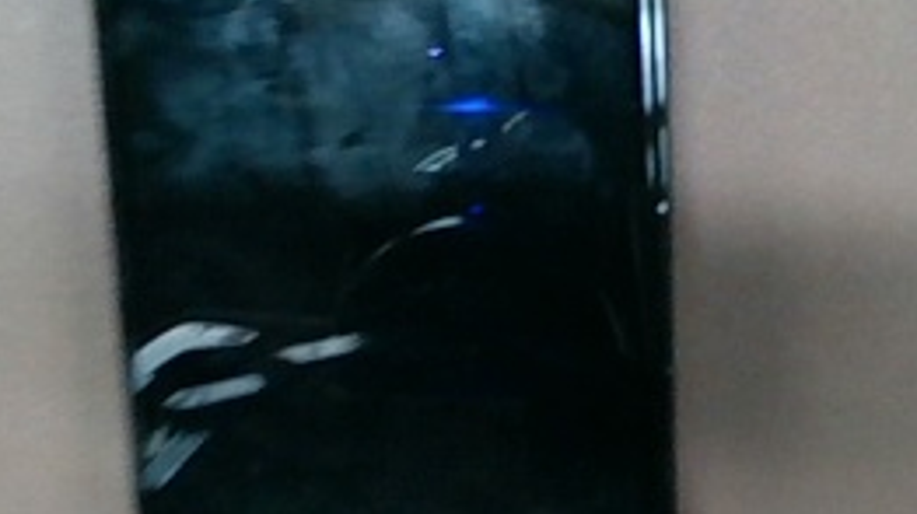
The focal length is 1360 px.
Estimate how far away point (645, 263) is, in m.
0.169
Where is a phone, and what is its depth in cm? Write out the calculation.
Location: (390, 424)
Opposite edges: (133, 458), (675, 432)
Size in the image = sqrt((675 - 133)^2 + (458 - 432)^2) = 543 px
True size ≈ 7.0 cm
Depth = focal length * true size / size in the image = 1360 * 7.0 / 543 = 17.5 cm
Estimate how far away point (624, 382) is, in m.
0.172
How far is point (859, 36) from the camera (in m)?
0.179
